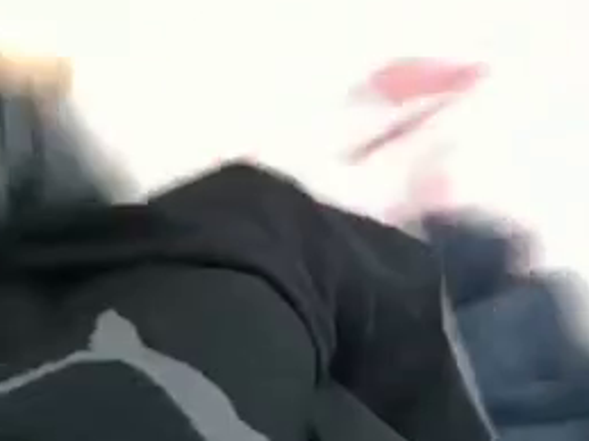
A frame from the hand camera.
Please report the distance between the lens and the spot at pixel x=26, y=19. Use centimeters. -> 43.0 centimeters
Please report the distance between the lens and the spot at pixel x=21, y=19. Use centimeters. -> 42.8 centimeters
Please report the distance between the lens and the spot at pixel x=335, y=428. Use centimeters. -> 8.1 centimeters
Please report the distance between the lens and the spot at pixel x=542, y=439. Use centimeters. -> 36.3 centimeters
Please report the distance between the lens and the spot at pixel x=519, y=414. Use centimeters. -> 36.5 centimeters
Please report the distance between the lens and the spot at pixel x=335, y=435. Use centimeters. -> 7.9 centimeters
